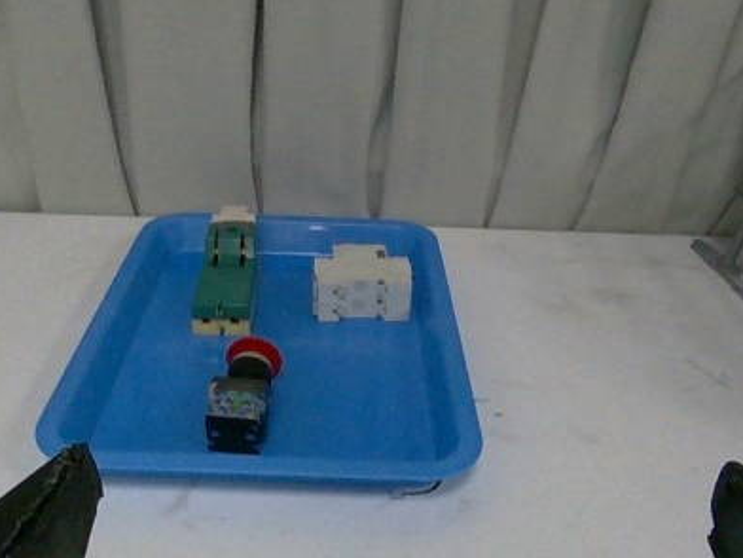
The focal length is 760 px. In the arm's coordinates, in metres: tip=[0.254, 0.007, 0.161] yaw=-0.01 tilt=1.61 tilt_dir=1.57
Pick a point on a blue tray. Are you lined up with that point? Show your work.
Blue tray: at (448, 416)
Where the gripper would land if it went straight down: below the image
Offset right in the image ≈ 0.076 m
Offset up in the image ≈ 0.307 m
Image right, in the arm's axes = (cos(yaw), sin(yaw)) = (cos(-0.01), sin(-0.01)) = (1.000, -0.010)
Image up, in the arm's axes = (-sin(yaw), cos(yaw)) = (0.010, 1.000)
Move = offset right × image right + offset up × image up = 0.076 × (1.000, -0.010) + 0.307 × (0.010, 1.000) = (0.079, 0.306) m
New position = tip + move = (0.254, 0.007) + (0.079, 0.306) = (0.333, 0.313) m
Length of the move = √(0.079² + 0.306²) = 0.316 m
Lined up (within 0.02 m)? 0.316 ≥ 0.02, so no
